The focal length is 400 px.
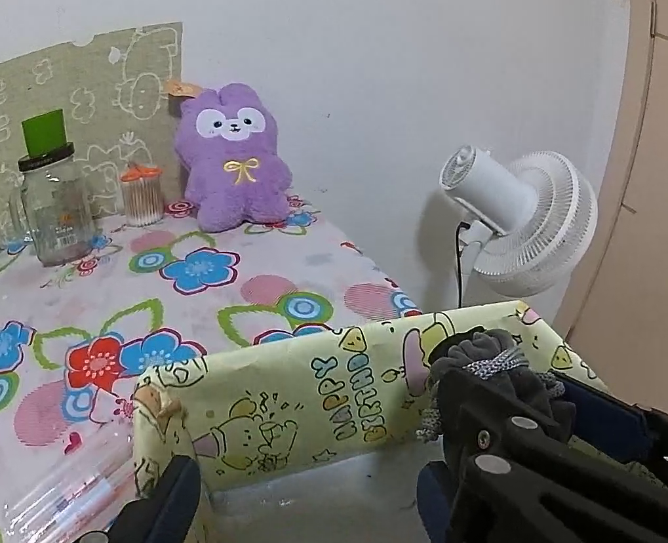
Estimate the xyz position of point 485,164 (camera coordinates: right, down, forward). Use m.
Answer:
(0.240, -0.179, 0.603)

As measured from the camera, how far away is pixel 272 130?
524 millimetres

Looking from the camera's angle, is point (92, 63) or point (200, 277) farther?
point (92, 63)

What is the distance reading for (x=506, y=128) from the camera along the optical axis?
2.591 feet

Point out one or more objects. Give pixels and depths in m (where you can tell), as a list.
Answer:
- glass jar (52, 208)
- purple plush toy (233, 159): 0.476 m
- flowered tablecloth (183, 307): 0.343 m
- small swab pot (141, 195): 0.486 m
- clear pen pack (72, 490)
- yellow-green cartoon-print box (301, 412): 0.170 m

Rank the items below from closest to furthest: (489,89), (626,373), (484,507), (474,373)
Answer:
(484,507) < (474,373) < (489,89) < (626,373)

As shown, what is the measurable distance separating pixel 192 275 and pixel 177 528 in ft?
1.116

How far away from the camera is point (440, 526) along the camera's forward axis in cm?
6.6

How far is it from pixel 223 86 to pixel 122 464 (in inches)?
20.82

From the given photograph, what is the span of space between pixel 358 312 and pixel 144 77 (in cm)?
44.9

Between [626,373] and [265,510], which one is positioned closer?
[265,510]

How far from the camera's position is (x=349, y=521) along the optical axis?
0.176 meters

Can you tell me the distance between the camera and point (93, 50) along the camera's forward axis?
43.0cm

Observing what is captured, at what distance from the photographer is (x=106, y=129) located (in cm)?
49.3

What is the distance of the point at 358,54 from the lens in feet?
1.970

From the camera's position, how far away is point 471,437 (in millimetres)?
95

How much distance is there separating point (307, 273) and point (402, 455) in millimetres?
231

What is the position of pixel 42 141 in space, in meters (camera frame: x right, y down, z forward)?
(-0.318, -0.169, 0.355)
